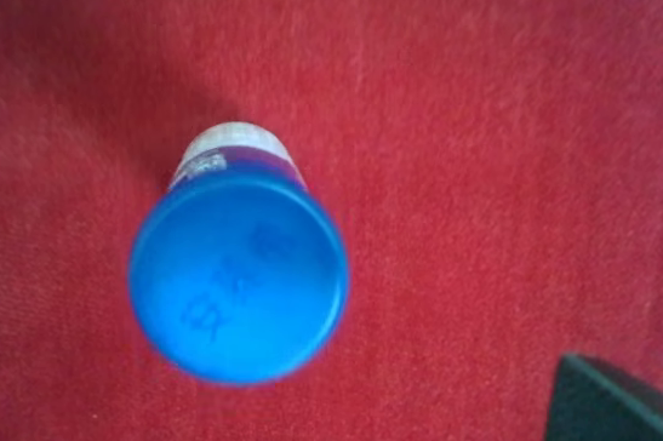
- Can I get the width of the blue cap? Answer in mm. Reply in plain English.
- The real width of the blue cap is roughly 49 millimeters.
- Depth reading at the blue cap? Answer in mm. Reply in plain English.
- The range from the camera to the blue cap is 166 millimeters.
